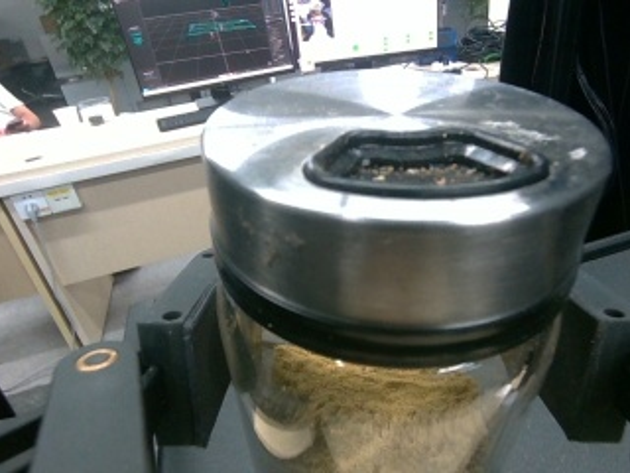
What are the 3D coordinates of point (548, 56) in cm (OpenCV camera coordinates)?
(64.7, -50.0, 114.6)

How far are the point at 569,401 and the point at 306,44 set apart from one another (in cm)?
193.6

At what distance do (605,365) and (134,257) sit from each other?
5.126ft

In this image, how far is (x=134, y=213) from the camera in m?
1.416

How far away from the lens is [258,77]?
5.999 ft

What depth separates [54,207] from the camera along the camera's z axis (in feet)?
4.389

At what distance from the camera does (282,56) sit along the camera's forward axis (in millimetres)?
1835

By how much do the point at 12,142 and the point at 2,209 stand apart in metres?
0.447

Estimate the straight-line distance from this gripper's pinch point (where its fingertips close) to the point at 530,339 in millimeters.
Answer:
55

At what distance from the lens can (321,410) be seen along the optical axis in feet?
0.211

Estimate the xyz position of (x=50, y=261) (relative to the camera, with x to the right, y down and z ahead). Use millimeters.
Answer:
(-848, 79, 1413)

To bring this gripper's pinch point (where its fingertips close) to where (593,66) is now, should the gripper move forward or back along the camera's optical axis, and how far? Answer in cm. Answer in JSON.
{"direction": "forward", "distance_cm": 103.8}

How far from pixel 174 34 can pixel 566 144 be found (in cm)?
185.8

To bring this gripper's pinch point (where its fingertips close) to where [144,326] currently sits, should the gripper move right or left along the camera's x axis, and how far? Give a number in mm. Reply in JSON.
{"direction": "left", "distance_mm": 44}

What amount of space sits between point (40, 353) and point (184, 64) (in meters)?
1.246

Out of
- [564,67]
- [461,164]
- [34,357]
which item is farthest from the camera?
[34,357]

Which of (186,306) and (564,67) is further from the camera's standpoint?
(564,67)

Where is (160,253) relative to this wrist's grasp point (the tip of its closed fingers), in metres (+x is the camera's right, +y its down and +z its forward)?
(-0.545, 0.050, 1.388)

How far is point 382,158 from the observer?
61 mm

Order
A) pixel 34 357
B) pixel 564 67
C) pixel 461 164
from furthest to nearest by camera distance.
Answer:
1. pixel 34 357
2. pixel 564 67
3. pixel 461 164

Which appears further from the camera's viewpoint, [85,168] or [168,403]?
[85,168]

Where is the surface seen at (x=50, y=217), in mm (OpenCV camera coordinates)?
(-813, -58, 1355)

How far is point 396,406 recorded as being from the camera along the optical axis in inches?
2.38

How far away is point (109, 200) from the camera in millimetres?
1375

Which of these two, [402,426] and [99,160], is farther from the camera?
[99,160]

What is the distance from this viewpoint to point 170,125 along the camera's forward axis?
1.527 meters

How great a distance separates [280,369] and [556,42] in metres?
1.344
